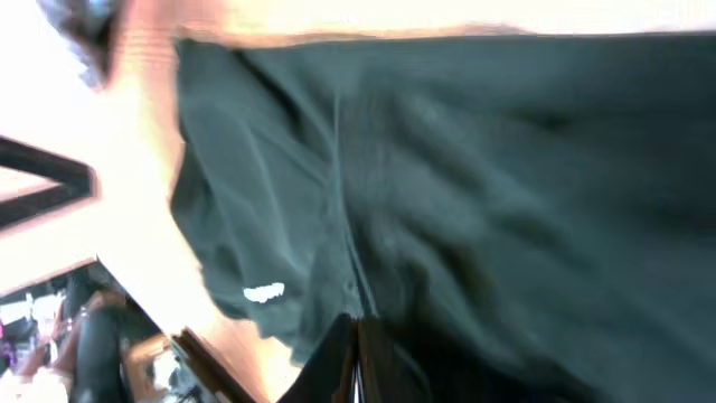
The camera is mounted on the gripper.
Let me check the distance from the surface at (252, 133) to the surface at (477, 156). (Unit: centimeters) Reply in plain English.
Going straight from the surface at (252, 133) to the surface at (477, 156) covers 13 cm.
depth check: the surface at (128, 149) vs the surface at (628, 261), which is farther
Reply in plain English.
Of the surface at (128, 149) and the surface at (628, 261), the one with the larger depth is the surface at (128, 149).
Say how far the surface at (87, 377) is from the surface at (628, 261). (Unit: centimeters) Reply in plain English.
The actual distance between the surface at (87, 377) and the surface at (628, 261) is close to 190 cm.
